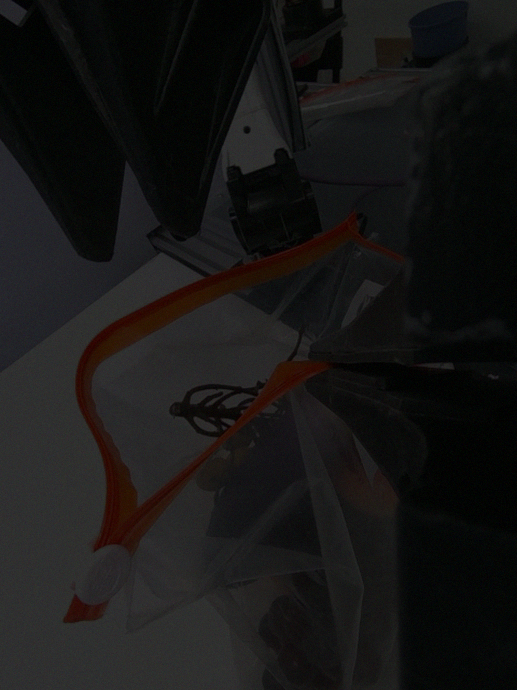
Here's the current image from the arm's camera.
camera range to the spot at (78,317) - 65.9 cm
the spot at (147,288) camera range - 65.2 cm
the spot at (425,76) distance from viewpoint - 81.3 cm
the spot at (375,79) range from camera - 86.0 cm
